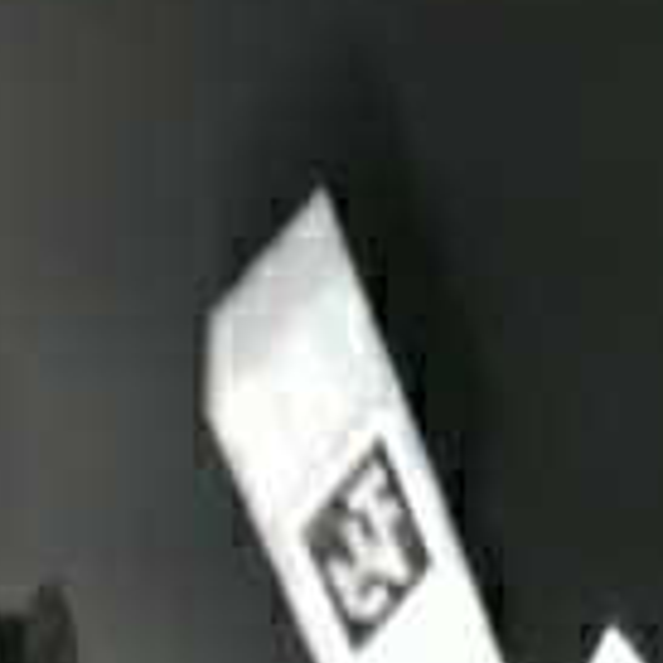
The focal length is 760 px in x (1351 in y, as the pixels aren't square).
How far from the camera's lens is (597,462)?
18.9 centimetres

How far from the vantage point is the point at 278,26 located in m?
0.160

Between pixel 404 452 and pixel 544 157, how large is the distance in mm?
56

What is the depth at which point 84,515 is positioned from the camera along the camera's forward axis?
175 millimetres

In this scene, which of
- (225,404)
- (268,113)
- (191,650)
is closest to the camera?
(225,404)

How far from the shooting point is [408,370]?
0.584ft

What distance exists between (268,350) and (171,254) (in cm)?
3.6

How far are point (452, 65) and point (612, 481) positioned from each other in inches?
2.88

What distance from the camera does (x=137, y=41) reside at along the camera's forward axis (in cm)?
15.7

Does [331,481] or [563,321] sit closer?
[331,481]

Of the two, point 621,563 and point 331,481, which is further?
point 621,563

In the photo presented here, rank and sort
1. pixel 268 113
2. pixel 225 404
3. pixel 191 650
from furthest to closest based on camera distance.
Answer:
pixel 191 650, pixel 268 113, pixel 225 404

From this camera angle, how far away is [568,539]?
7.53 inches

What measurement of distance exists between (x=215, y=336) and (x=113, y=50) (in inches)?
1.53

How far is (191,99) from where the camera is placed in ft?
0.528

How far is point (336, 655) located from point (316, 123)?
6.3 centimetres

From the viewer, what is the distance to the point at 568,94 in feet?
0.560

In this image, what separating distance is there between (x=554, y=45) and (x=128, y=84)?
9.3cm

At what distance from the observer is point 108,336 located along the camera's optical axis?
0.551 feet

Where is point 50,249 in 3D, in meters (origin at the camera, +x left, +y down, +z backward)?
(0.059, -0.010, -0.163)

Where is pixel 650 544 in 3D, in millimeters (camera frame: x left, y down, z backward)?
(-81, 30, -194)

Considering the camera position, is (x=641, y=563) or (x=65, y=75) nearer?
(x=65, y=75)

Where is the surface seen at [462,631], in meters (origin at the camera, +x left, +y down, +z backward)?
(-0.027, 0.034, -0.156)
